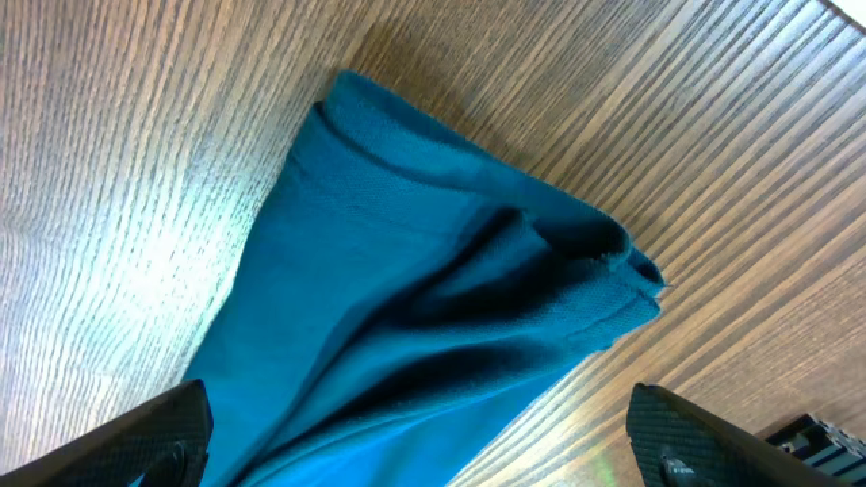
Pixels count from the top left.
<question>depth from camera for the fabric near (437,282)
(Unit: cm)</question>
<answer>17.8</answer>
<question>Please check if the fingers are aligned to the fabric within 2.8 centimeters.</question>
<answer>Yep.</answer>
